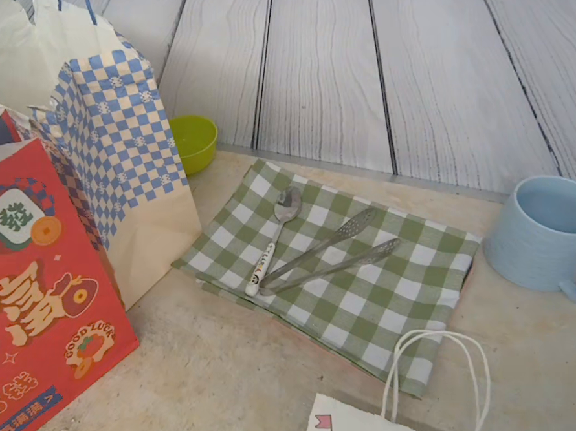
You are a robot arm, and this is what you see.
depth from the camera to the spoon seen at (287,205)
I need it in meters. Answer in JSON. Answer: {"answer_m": 0.586}
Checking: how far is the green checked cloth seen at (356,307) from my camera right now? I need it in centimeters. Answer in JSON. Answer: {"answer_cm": 48.3}
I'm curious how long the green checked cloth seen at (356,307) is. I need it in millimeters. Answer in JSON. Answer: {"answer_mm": 302}
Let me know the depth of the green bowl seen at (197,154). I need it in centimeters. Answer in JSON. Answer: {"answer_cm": 63.5}
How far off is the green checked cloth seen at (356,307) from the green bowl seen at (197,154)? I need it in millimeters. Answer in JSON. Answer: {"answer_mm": 304}
